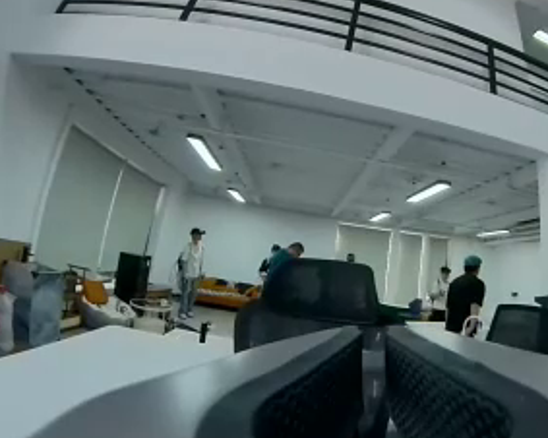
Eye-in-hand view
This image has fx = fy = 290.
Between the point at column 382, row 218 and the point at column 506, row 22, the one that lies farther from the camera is the point at column 382, row 218.
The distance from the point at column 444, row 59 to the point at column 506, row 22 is 4.5 feet.
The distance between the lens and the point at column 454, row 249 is 18.7 feet.
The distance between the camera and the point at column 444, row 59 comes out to 7.2 feet.
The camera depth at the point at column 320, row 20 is 7.4 feet.
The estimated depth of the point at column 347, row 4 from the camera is 7.4 feet.
